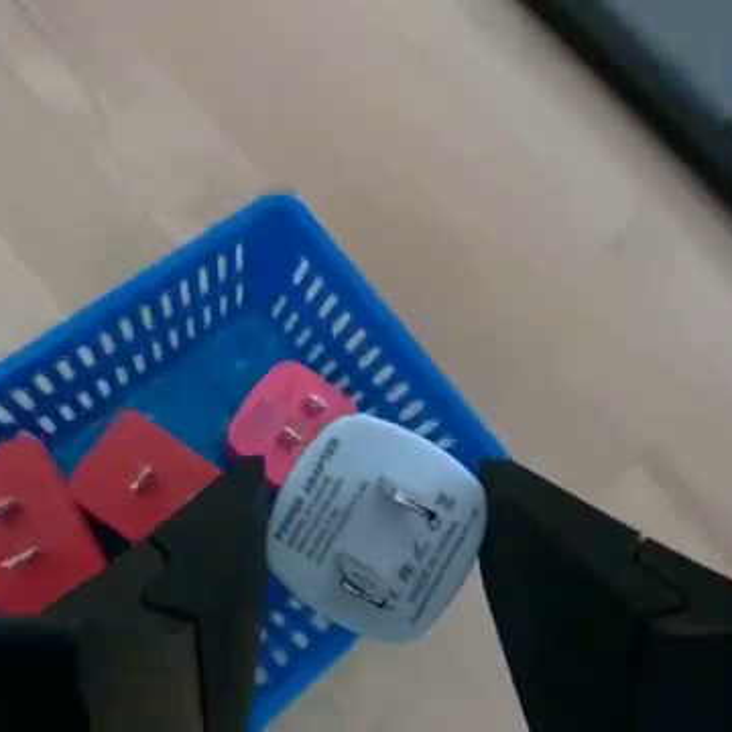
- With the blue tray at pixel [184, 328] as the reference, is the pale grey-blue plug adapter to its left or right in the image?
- Right.
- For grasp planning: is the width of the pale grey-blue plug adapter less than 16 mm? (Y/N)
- N.
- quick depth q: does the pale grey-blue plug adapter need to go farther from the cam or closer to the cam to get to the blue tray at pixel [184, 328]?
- Farther.
